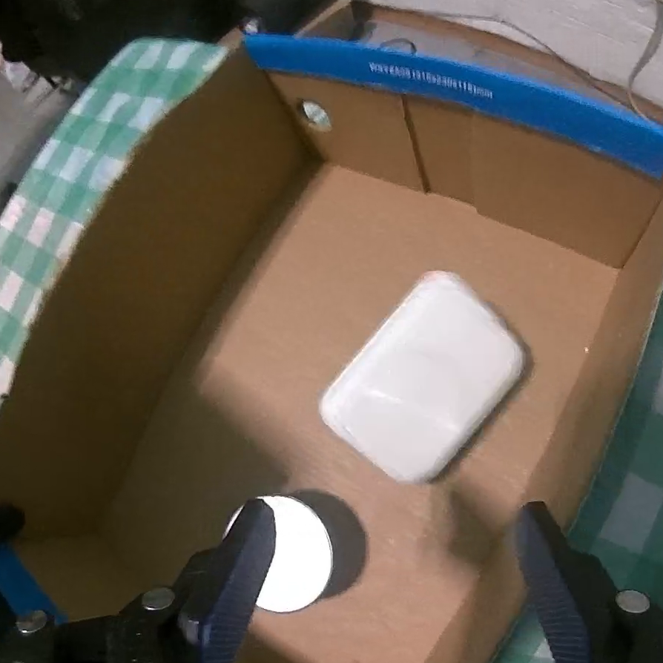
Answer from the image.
Input: Scanning the photo from the right edge inward, does the round disc show up earlier than the power bank?
Output: no
Input: To line the round disc up horizontally with the power bank in the image, which way should it not slide, right or left?
Output: left
